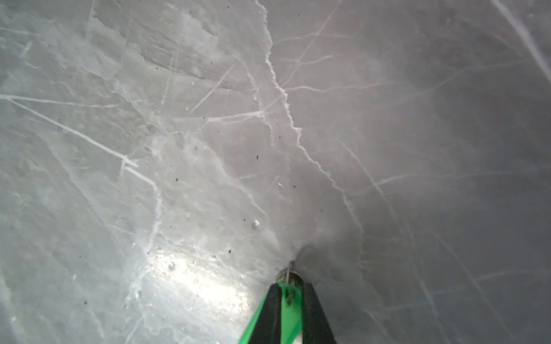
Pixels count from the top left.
The depth of the surface at (398,8) is 10.3 cm.
In this image, the depth of the surface at (500,55) is roughly 9.5 cm.
The distance between the camera and the surface at (316,9) comes out to 10.9 cm.
Between the surface at (500,55) and the surface at (362,284), the distance is 12.1 cm.
The camera sees the surface at (433,319) at a depth of 9.6 cm.
From where the picture was taken, the surface at (362,284) is about 10.1 cm away.
